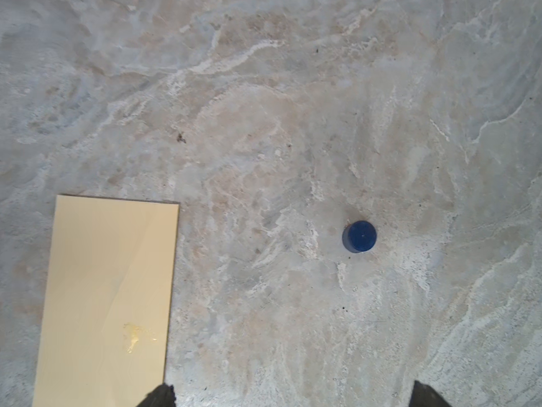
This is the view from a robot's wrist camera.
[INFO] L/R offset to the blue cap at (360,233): Right: 61 mm.
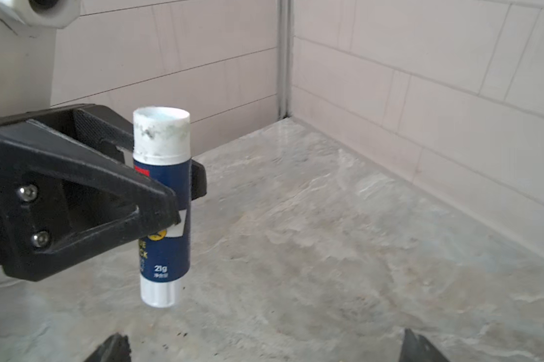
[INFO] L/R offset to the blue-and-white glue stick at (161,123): Left: 40 mm.
